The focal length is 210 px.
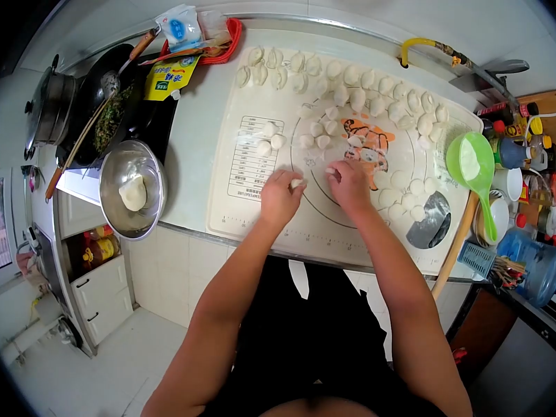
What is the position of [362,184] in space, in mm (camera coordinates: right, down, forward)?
(160, -47, 381)

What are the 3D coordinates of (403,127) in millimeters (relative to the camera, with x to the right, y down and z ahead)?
(300, -199, 422)

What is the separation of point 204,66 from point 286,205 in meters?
0.438

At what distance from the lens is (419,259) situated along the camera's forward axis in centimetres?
48.0

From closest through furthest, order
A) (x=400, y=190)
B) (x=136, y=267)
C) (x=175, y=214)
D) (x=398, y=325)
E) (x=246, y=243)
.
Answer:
(x=398, y=325)
(x=246, y=243)
(x=400, y=190)
(x=175, y=214)
(x=136, y=267)

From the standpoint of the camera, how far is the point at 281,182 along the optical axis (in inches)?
15.90

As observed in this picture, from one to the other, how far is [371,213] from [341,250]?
152 millimetres

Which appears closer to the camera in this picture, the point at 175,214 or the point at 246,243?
the point at 246,243

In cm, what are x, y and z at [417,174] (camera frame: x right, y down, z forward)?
(34.5, -8.6, 44.1)

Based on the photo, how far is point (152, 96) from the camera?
380mm

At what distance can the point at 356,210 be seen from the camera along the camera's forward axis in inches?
15.12

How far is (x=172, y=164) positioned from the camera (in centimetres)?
51.1

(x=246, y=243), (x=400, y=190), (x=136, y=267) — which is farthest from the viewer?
(x=136, y=267)

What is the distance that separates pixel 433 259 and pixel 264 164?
53.3 centimetres

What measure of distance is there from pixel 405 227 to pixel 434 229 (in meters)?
0.096

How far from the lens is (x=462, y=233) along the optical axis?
42.7cm

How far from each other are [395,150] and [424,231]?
0.745 feet

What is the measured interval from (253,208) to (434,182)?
471 millimetres

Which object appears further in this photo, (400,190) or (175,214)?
(175,214)

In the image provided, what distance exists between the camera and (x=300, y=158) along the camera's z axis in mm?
471

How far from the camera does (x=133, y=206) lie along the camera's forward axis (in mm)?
493

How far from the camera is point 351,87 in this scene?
16.65 inches

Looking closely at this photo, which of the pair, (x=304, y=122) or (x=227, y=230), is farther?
(x=227, y=230)
